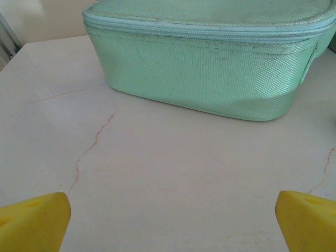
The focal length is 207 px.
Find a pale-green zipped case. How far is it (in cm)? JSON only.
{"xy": [210, 68], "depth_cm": 17.2}
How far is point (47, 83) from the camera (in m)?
0.288
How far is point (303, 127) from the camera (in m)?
0.187
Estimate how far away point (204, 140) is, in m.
0.191
